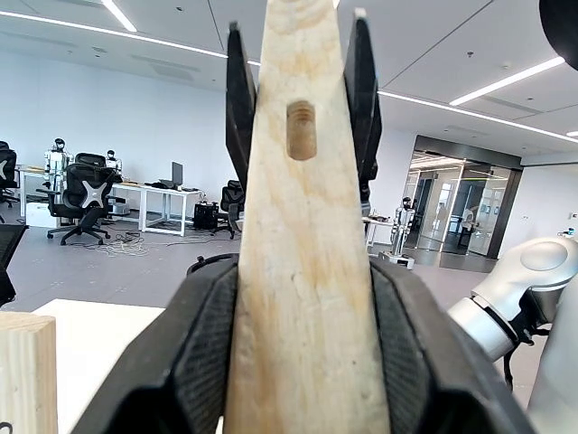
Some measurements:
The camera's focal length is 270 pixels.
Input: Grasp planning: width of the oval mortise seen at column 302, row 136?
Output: 1.1 centimetres.
